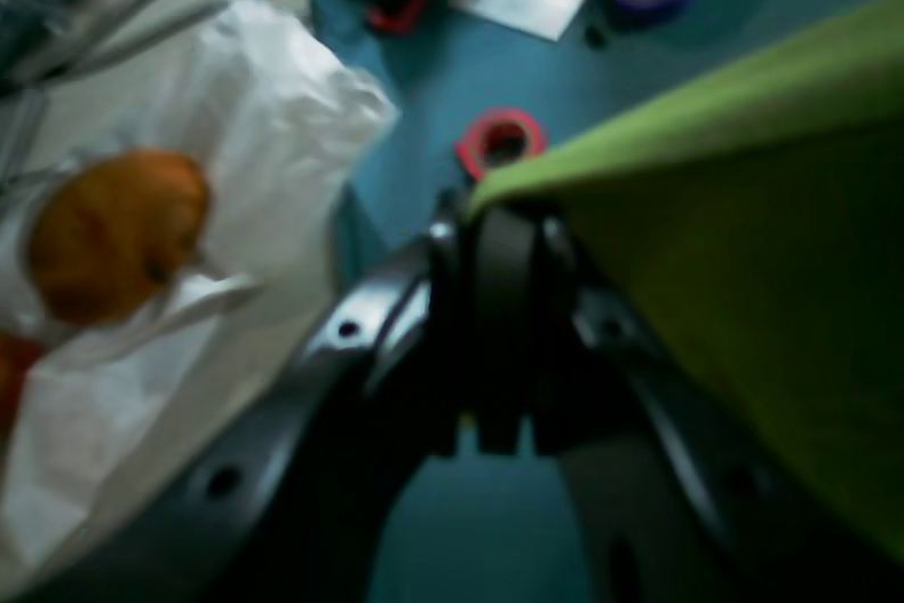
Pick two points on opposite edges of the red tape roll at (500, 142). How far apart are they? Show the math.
Actual size: about 4.8 cm
Opposite edges: (458, 156), (535, 122)
Size in the image = sqrt((535 - 458)^2 + (156 - 122)^2) = 84 px
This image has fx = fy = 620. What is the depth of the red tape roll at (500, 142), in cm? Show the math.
Distance from the camera = focal length * actual size / size in the image = 620 * 4.8 / 84 = 35.4 cm
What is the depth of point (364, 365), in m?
0.080
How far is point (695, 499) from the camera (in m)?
0.060
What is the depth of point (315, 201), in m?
0.318
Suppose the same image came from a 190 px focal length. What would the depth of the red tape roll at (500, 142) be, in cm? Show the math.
Distance from the camera = focal length * actual size / size in the image = 190 * 4.8 / 84 = 10.9 cm
